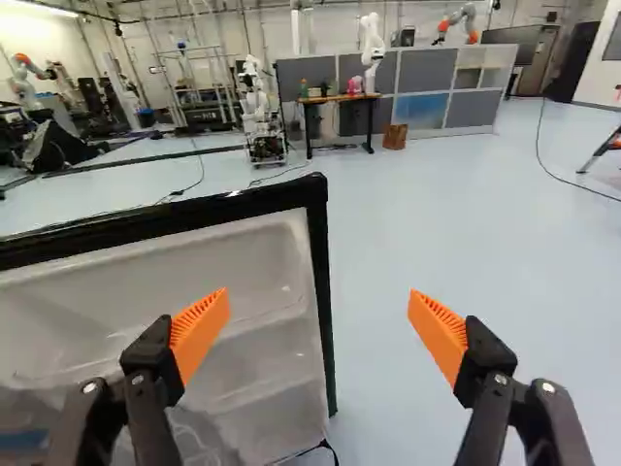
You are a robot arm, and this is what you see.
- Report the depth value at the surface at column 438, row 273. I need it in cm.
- 135.4cm from the camera.
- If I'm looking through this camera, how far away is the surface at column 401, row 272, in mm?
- 1374mm from the camera.
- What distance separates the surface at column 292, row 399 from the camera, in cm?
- 48.1cm.
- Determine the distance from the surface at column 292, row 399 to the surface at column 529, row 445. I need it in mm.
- Roughly 478mm in a straight line.
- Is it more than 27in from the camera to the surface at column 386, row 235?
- yes
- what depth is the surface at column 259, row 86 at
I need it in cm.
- I'd estimate 244.5cm.
